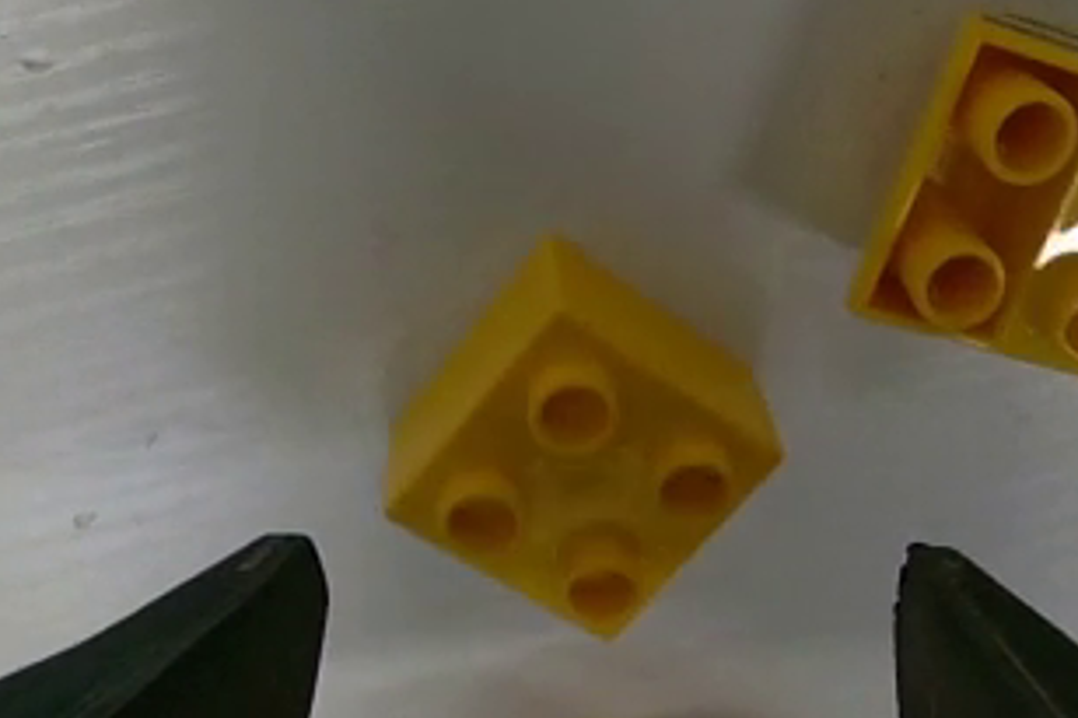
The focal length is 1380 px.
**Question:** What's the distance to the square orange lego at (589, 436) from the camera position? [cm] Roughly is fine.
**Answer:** ~14 cm

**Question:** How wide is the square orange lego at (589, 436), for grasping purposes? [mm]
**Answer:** ~34 mm

